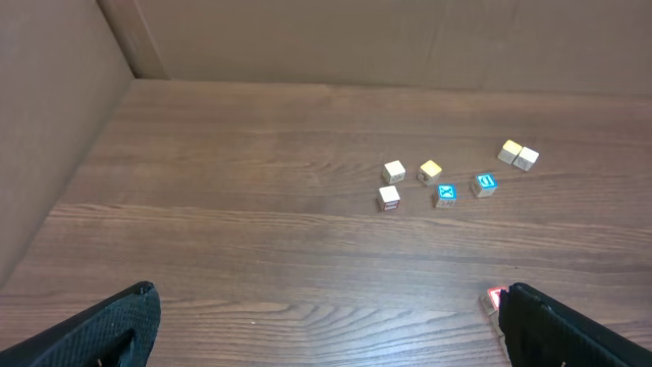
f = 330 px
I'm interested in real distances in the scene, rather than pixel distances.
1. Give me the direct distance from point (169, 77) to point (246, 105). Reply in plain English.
Best guess: 27.4cm.
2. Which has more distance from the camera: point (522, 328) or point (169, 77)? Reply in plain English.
It would be point (169, 77).
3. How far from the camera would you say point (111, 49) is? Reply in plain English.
Roughly 79.2cm.
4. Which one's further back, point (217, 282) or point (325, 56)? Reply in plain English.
Point (325, 56) is farther.
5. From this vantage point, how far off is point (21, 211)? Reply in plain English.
Depth: 55.2cm.
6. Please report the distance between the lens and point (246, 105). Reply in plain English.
I'd estimate 76.7cm.
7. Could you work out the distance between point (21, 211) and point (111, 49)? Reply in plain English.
Around 44.3cm.
